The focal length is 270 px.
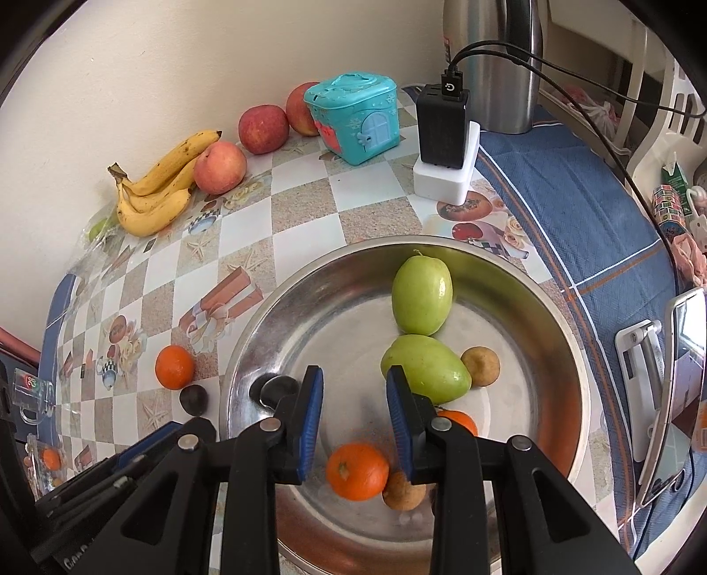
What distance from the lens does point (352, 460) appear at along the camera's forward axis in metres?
0.120

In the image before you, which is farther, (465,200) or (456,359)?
(465,200)

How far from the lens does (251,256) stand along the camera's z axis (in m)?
0.242

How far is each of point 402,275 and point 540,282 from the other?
0.114 meters

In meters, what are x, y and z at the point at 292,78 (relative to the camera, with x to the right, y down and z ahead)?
(-0.089, -0.339, 0.295)

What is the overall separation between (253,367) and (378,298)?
100 millimetres

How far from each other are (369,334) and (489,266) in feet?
0.308

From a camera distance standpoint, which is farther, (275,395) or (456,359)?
(275,395)

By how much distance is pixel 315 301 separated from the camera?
7.51 inches

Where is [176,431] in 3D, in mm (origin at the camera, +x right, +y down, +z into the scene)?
(-87, 63, 103)

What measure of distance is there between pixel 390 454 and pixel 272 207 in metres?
0.250

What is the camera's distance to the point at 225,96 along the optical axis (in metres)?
0.290

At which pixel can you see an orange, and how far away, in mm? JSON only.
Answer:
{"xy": [357, 471], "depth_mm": 115}

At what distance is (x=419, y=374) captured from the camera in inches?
5.39

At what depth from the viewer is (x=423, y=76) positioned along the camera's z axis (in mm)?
316

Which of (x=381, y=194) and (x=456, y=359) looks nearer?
(x=456, y=359)

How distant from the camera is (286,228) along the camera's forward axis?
0.245 meters

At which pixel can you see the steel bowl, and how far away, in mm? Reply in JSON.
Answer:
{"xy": [553, 310], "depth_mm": 132}

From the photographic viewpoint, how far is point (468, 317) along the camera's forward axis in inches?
6.83
